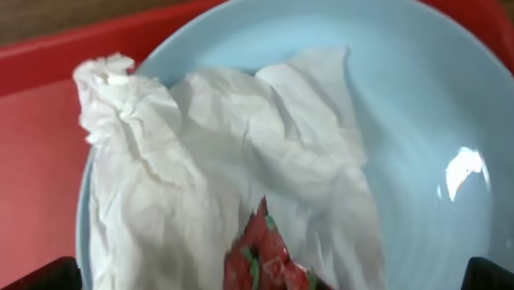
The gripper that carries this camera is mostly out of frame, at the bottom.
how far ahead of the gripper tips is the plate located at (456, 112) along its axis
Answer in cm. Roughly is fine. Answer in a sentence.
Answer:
Along the tool axis, the plate located at (456, 112) sits beyond the tool tip by 8 centimeters.
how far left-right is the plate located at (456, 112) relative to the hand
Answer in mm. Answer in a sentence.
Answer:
In the left-right direction, the plate located at (456, 112) is displaced from the claw by 77 millimeters to the right.
